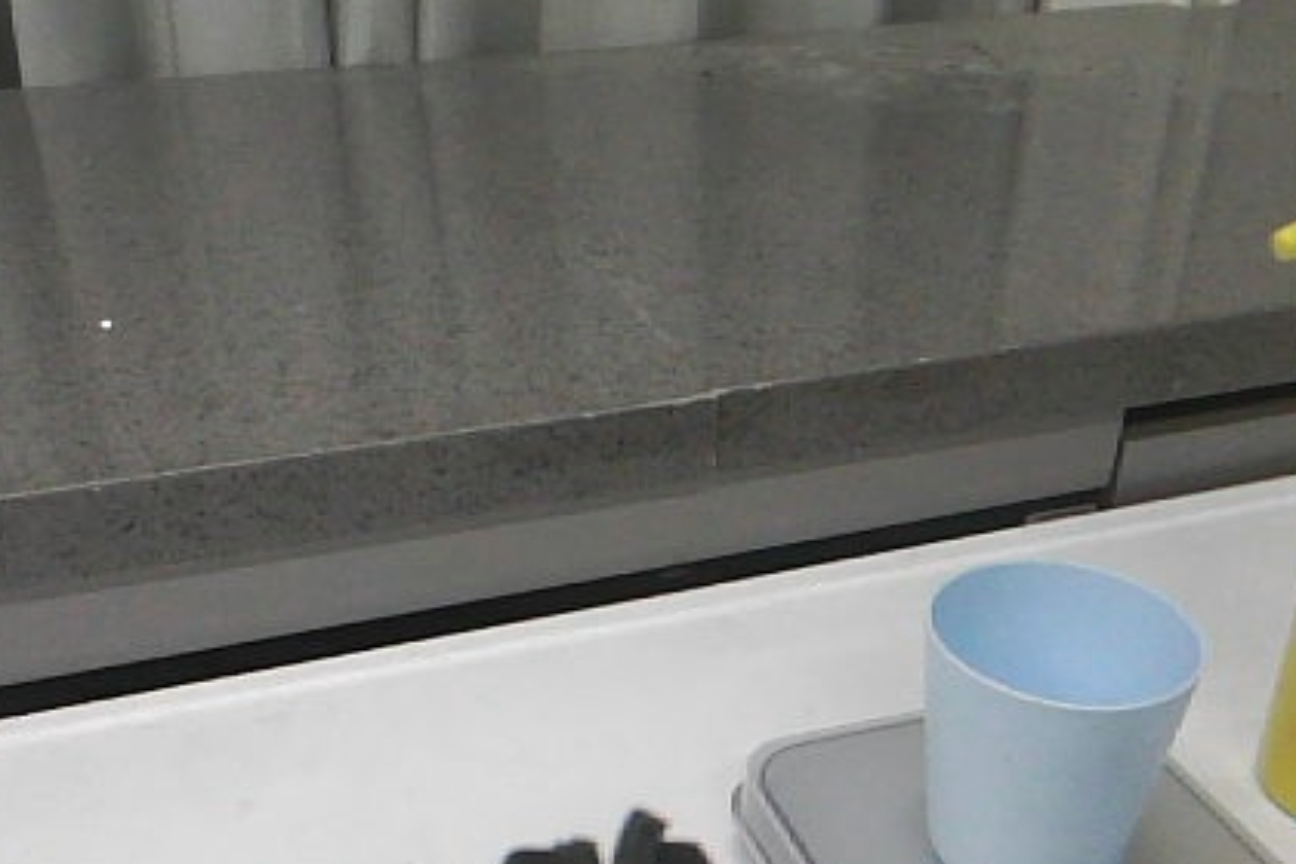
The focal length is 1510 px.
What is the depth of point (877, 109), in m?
1.01
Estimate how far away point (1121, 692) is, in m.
0.45
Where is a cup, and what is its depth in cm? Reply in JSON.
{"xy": [1063, 664], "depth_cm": 46.3}
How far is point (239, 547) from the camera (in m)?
0.59
